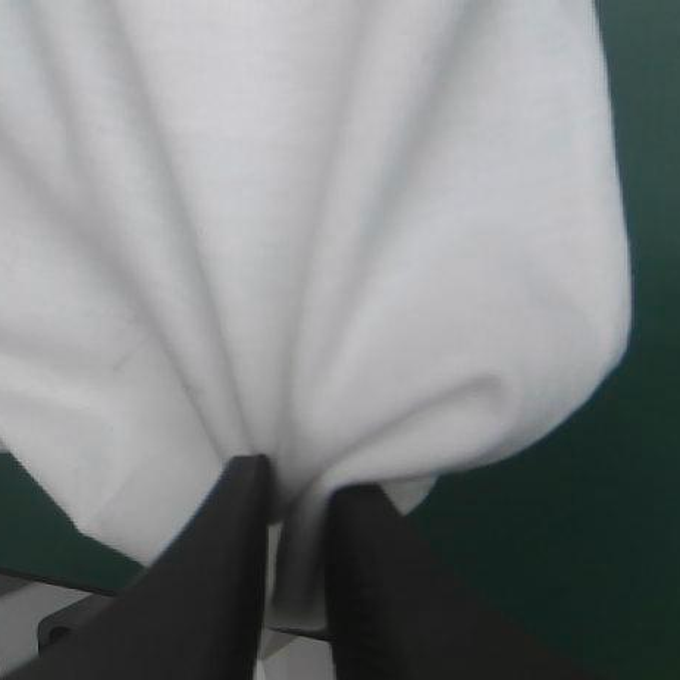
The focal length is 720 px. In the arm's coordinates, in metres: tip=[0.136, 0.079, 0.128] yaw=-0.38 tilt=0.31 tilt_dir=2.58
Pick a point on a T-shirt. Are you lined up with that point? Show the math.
T-shirt: at (229, 222)
Going straight down, the gripper lands at: (295, 508)
Gap right in the picture ~ -0.020 m
Gap up in the picture ~ 0.045 m
Picture right, in the arm's axes = (cos(yaw), sin(yaw)) = (cos(-0.38), sin(-0.38)) = (0.929, -0.371)
Picture up, in the arm's axes = (-sin(yaw), cos(yaw)) = (0.371, 0.929)
Move = gap right * picture right + gap up * picture up = -0.020 * (0.929, -0.371) + 0.045 * (0.371, 0.929) = (-0.002, 0.049) m
Goal = tip + move = (0.136, 0.079) + (-0.002, 0.049) = (0.134, 0.128) m
Distance to move = sqrt((-0.002)**2 + 0.049**2) = 0.049 m
Lined up (within 0.02 m)? 0.049 >= 0.02, so no
